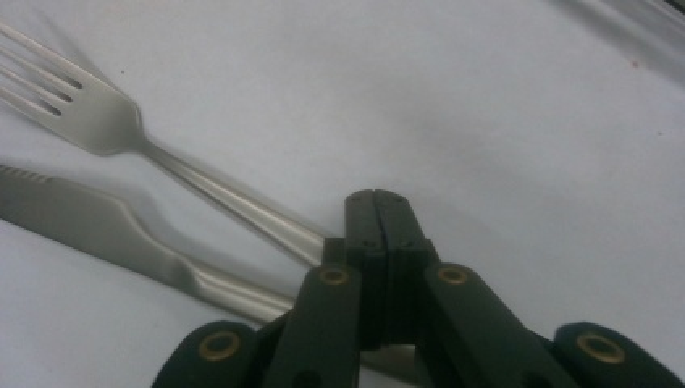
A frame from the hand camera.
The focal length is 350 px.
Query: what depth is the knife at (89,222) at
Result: 0.119 m
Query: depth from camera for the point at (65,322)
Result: 0.114 m
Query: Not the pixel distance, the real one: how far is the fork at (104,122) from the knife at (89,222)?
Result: 0.036 m
